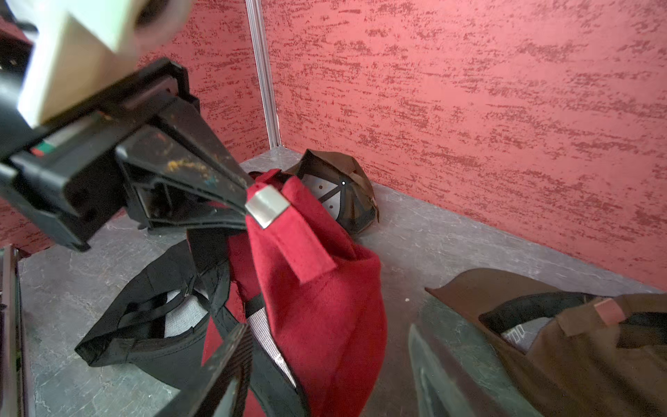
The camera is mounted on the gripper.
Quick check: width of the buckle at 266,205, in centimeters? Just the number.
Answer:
1.8
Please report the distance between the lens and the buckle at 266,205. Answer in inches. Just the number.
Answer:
4.8
